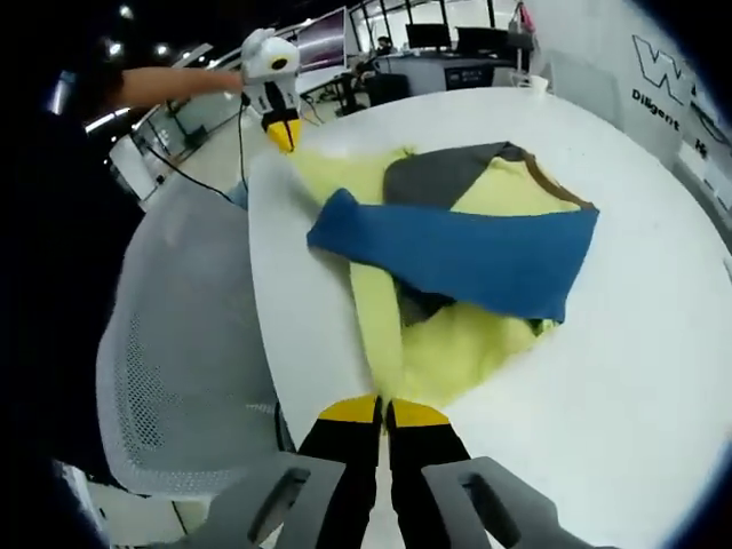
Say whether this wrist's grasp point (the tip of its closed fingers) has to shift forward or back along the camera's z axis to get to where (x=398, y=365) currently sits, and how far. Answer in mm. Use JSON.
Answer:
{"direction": "forward", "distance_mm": 60}

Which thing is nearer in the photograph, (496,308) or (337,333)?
(496,308)

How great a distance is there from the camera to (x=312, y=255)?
28.5cm

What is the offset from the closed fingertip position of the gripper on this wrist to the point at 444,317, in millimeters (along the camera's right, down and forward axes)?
(44, -29, 74)

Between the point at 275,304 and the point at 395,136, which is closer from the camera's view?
the point at 275,304

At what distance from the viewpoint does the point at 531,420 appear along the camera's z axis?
0.481ft

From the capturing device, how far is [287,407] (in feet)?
0.630

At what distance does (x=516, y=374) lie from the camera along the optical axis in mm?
171

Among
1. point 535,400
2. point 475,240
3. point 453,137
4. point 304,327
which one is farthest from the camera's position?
point 453,137

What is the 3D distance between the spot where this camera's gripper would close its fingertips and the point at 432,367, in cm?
6.5

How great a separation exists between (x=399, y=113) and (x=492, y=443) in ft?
2.183

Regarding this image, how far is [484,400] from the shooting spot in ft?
0.545

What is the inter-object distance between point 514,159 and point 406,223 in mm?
237

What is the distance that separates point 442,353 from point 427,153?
29.1cm

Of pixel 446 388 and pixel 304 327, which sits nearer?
pixel 446 388

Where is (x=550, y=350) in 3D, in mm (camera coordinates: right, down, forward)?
(154, 57, 173)

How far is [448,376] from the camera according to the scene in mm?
178

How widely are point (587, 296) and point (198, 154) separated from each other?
21.378 feet

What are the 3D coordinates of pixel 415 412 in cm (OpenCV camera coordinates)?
(1.5, 5.2, 9.0)

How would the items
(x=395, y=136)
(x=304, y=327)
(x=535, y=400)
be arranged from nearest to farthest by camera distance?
(x=535, y=400)
(x=304, y=327)
(x=395, y=136)

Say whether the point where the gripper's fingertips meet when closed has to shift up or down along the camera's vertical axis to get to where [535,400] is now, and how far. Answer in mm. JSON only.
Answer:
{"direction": "down", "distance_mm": 39}

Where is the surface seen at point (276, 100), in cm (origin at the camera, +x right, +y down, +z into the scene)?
(-14.6, -26.5, 24.3)

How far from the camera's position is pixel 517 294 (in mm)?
184

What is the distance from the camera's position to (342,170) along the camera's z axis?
1.132 ft

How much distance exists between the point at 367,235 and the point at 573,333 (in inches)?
9.04

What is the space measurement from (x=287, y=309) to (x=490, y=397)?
21.6 centimetres

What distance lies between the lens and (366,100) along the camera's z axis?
9.594 ft
